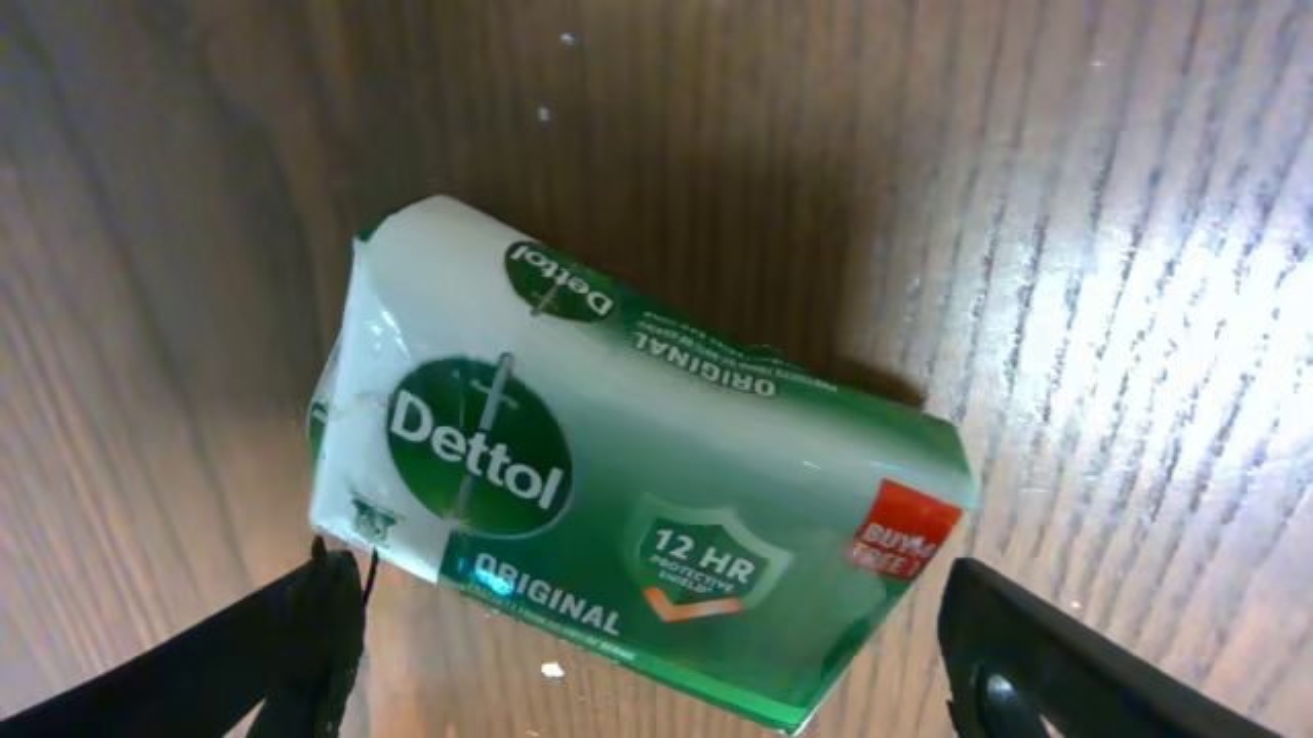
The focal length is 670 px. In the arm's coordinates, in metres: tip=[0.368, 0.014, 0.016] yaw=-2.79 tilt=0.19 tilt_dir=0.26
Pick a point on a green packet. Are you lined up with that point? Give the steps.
Green packet: pixel (595, 464)
Going straight down, the gripper lands at: (648, 610)
Gap right in the picture ~ -0.006 m
Gap up in the picture ~ 0.025 m
Picture right, in the arm's axes = (cos(yaw), sin(yaw)) = (cos(-2.79), sin(-2.79)) = (-0.939, -0.344)
Picture up, in the arm's axes = (-sin(yaw), cos(yaw)) = (0.344, -0.939)
Move = gap right * picture right + gap up * picture up = -0.006 * (-0.939, -0.344) + 0.025 * (0.344, -0.939) = (0.014, -0.021) m
New position = tip + move = (0.368, 0.014) + (0.014, -0.021) = (0.382, -0.007) m
Distance to move = sqrt(0.014**2 + (-0.021)**2) = 0.025 m
Lined up (within 0.02 m)? 0.025 >= 0.02, so no
